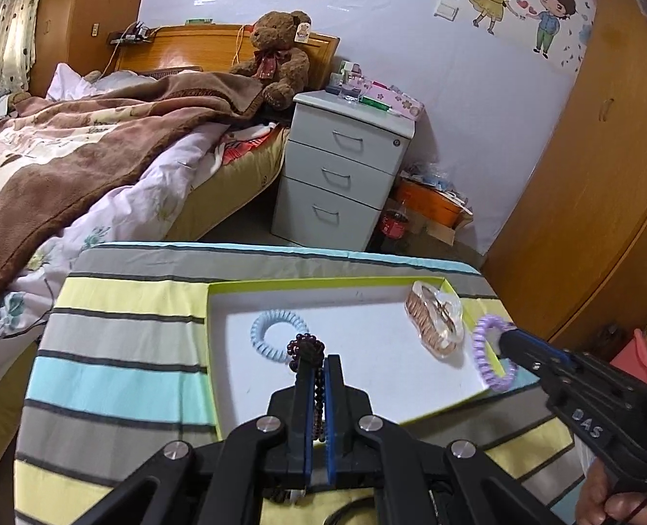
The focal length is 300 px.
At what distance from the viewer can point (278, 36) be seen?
2.868ft

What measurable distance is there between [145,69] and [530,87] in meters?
2.08

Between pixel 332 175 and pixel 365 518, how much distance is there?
38.36 inches

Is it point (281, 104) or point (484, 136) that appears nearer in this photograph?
point (281, 104)

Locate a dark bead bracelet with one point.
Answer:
[306,347]

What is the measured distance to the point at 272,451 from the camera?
64 millimetres

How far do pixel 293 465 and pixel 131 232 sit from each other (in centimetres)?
50.6

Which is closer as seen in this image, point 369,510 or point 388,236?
point 369,510

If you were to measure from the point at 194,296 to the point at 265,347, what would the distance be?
92 mm

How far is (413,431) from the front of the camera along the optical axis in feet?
0.73

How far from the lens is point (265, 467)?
5.8 cm

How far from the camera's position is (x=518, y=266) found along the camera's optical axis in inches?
41.00

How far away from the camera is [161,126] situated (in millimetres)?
657

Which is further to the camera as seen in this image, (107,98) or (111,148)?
(107,98)

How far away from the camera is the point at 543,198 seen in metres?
0.96

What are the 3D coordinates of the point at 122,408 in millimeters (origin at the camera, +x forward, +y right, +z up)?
(172, -156, -109)

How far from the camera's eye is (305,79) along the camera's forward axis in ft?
3.29

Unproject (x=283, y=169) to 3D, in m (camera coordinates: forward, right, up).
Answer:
(1.033, -0.143, 0.337)
